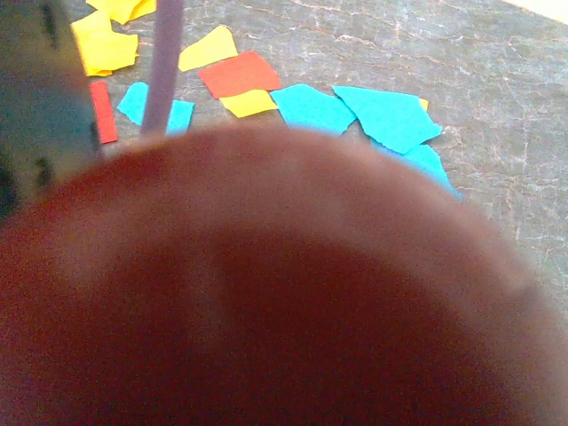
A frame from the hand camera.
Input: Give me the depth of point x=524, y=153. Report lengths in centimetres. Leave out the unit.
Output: 31.1
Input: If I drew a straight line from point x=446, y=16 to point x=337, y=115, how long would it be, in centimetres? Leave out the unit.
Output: 19.5
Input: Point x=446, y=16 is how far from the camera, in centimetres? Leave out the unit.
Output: 37.6
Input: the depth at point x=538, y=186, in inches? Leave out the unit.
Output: 11.7
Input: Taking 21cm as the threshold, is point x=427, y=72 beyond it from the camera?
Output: yes
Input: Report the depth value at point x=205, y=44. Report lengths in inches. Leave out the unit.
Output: 13.0
